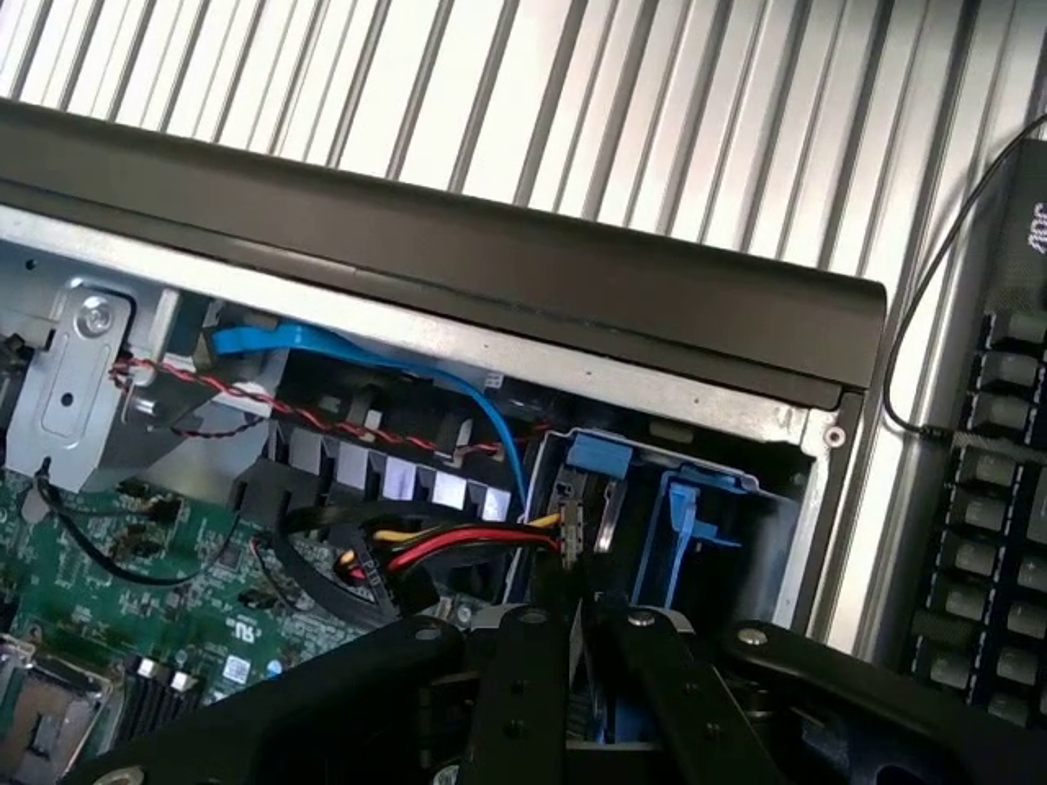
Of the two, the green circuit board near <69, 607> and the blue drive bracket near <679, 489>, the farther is the green circuit board.
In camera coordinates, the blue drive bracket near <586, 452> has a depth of 6.9 inches.
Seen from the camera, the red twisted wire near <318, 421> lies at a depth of 8.3 inches.
